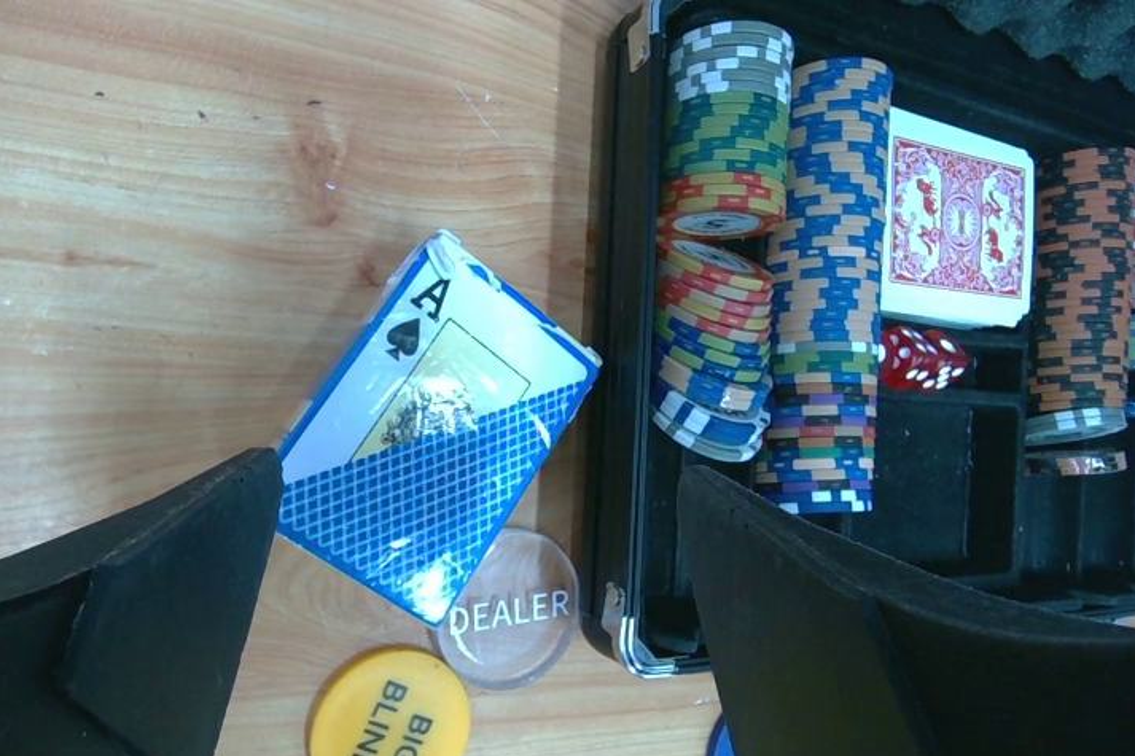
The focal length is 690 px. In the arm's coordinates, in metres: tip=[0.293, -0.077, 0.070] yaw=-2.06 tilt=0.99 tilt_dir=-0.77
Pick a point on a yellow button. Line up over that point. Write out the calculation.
Yellow button: at (390, 715)
Spot straight below the gripper: (422, 464)
Gap right in the picture: about -0.001 m
Gap up in the picture: about -0.074 m
Picture right, in the arm's axes = (cos(yaw), sin(yaw)) = (cos(-2.06), sin(-2.06)) = (-0.470, -0.883)
Picture up, in the arm's axes = (-sin(yaw), cos(yaw)) = (0.883, -0.470)
Move = gap right * picture right + gap up * picture up = -0.001 * (-0.470, -0.883) + (-0.074) * (0.883, -0.470) = (-0.065, 0.036) m
New position = tip + move = (0.293, -0.077) + (-0.065, 0.036) = (0.228, -0.041) m
Distance to move = sqrt((-0.065)^2 + 0.036^2) = 0.074 m
Lined up to begin with (within 0.02 m)? 0.074 >= 0.02, so no
